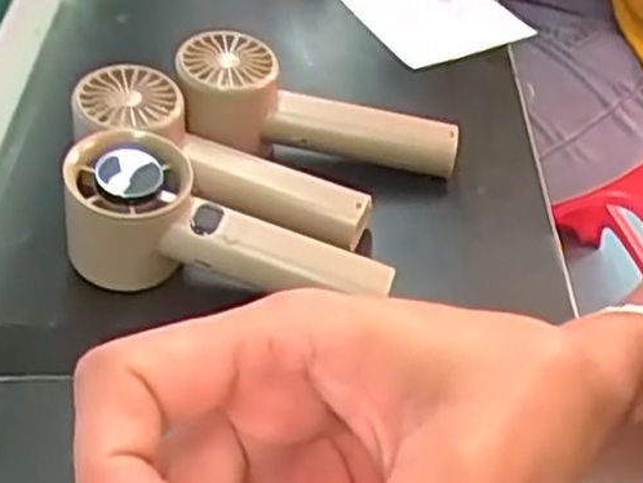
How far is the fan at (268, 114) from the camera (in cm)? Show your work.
Opposite edges: (175, 67), (454, 167)
Actual size: about 16.7 cm
Size in pixels = sqrt((454 - 175)^2 + (167 - 67)^2) = 296 px
Focal length: about 910 px
Depth = focal length * actual size / size in pixels = 910 * 16.7 / 296 = 51.3 cm
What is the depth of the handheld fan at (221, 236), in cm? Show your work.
Opposite edges: (70, 263), (393, 270)
Actual size: about 15.6 cm
Size in pixels = sqrt((393 - 70)^2 + (270 - 263)^2) = 323 px
Depth = focal length * actual size / size in pixels = 910 * 15.6 / 323 = 44.0 cm
